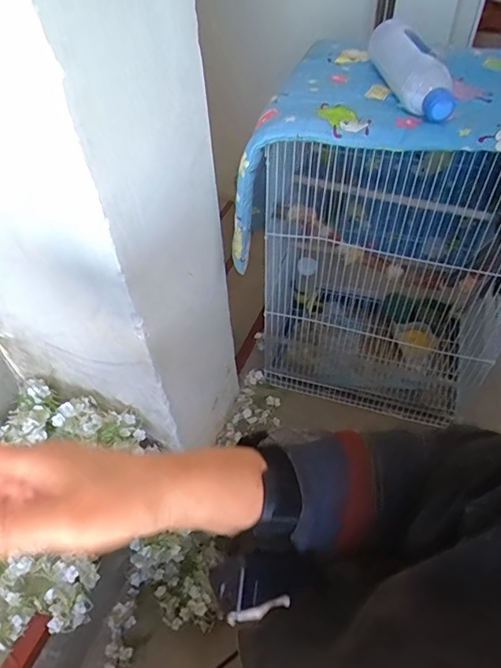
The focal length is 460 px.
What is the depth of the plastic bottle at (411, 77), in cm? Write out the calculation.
Opposite edges: (380, 24), (447, 118)
Real size ≈ 15.0 cm
Size in the image = √((447 - 380)² + (118 - 24)²) = 115 px
Depth = focal length · real size / size in the image = 460 · 15.0 / 115 = 60.0 cm
